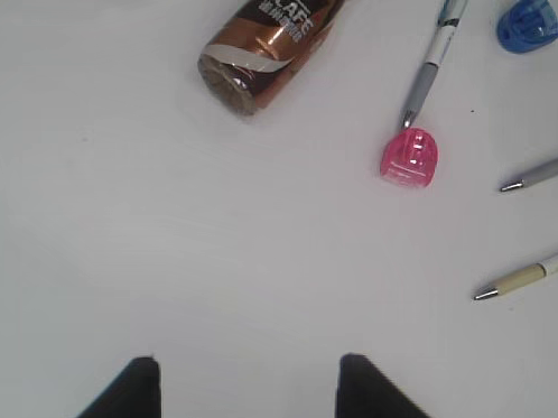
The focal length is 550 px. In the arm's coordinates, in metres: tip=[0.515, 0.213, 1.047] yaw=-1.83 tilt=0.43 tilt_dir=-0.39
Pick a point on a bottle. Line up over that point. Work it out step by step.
Bottle: pixel (266, 44)
Where the gripper would land: (219, 316)
Error right in the image ~ 0.026 m
Error up in the image ~ 0.179 m
Image right, in the arm's axes = (cos(yaw), sin(yaw)) = (cos(-1.83), sin(-1.83)) = (-0.256, -0.967)
Image up, in the arm's axes = (-sin(yaw), cos(yaw)) = (0.967, -0.256)
Move = error right * image right + error up * image up = 0.026 * (-0.256, -0.967) + 0.179 * (0.967, -0.256) = (0.166, -0.071) m
Goal = tip + move = (0.515, 0.213) + (0.166, -0.071) = (0.681, 0.142) m
Length of the move = sqrt(0.166**2 + (-0.071)**2) = 0.181 m
Lined up already (within 0.02 m)? 0.181 >= 0.02, so no
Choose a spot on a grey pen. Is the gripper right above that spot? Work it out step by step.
Grey pen: pixel (418, 90)
Where the gripper would land: (219, 316)
Error right in the image ~ 0.145 m
Error up in the image ~ 0.170 m
Image right, in the arm's axes = (cos(yaw), sin(yaw)) = (cos(-1.83), sin(-1.83)) = (-0.256, -0.967)
Image up, in the arm's axes = (-sin(yaw), cos(yaw)) = (0.967, -0.256)
Move = error right * image right + error up * image up = 0.145 * (-0.256, -0.967) + 0.170 * (0.967, -0.256) = (0.127, -0.184) m
Goal = tip + move = (0.515, 0.213) + (0.127, -0.184) = (0.642, 0.029) m
Length of the move = sqrt(0.127**2 + (-0.184)**2) = 0.224 m
Lined up (within 0.02 m)? 0.224 >= 0.02, so no
